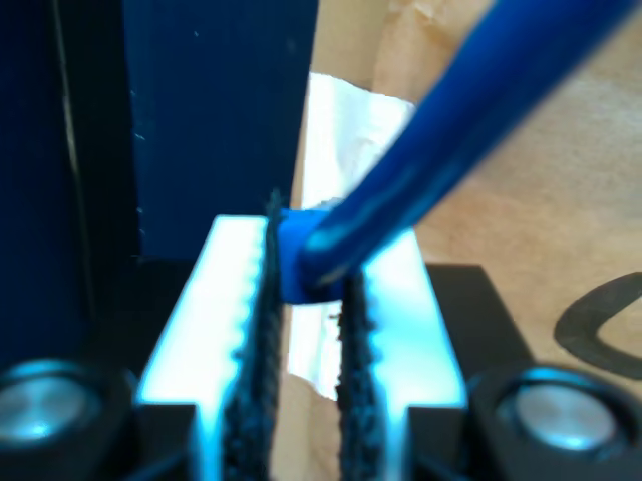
Operator: I'm wondering how far the surface at (626, 374) is from the surface at (621, 328). Use cm.
Robot: 2.2 cm
Operator: Find the depth of the surface at (244, 324). Use cm.
Robot: 8.0 cm
Operator: What's the depth to the surface at (430, 343), in cm?
Robot: 7.6 cm
Operator: Order the surface at (626, 374) and the surface at (432, 328) by distance to the camera: which is closest?
Robot: the surface at (432, 328)
Operator: Please tell me the depth of the surface at (621, 328) as seen from the camera. Use cm.
Robot: 24.2 cm
